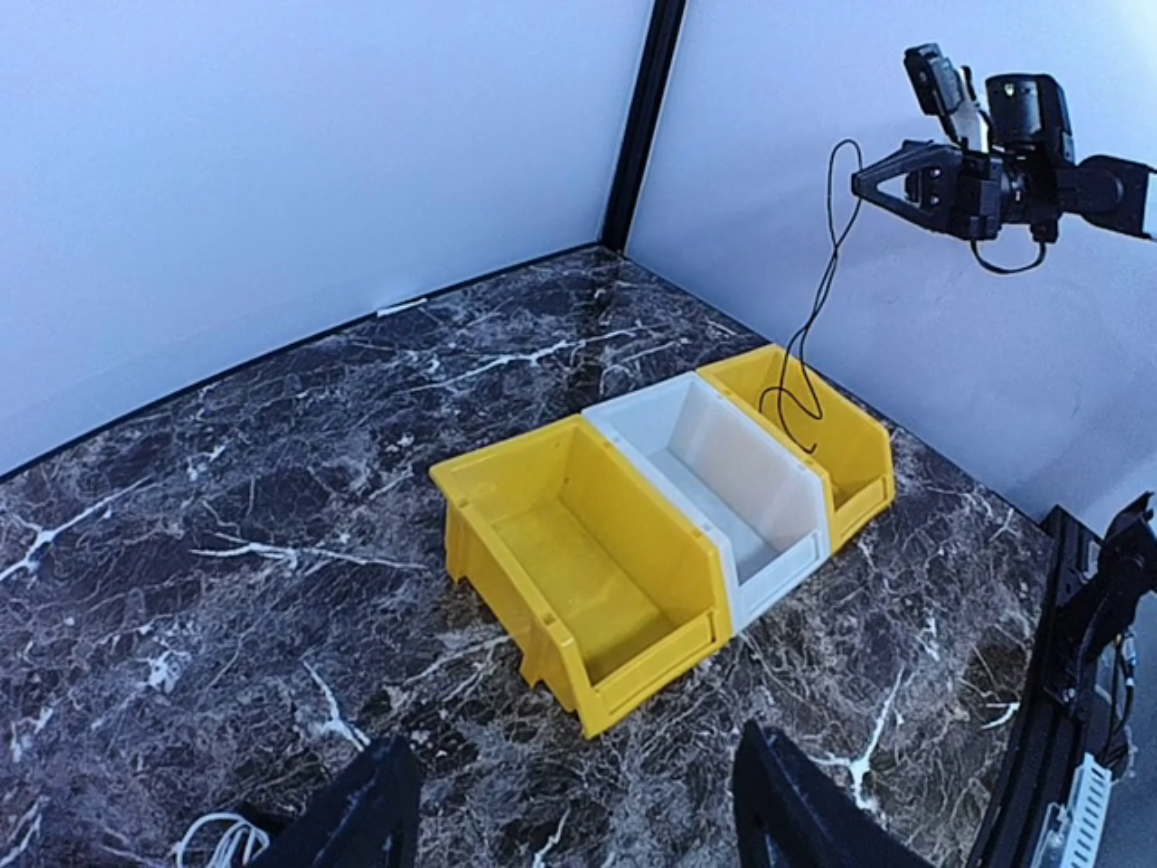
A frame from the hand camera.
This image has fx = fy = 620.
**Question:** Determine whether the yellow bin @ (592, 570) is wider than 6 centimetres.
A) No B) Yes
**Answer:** B)

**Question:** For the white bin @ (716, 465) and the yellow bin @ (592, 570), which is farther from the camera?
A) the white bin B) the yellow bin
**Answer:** A)

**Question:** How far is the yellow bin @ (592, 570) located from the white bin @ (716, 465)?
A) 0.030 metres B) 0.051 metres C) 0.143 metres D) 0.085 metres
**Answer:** C)

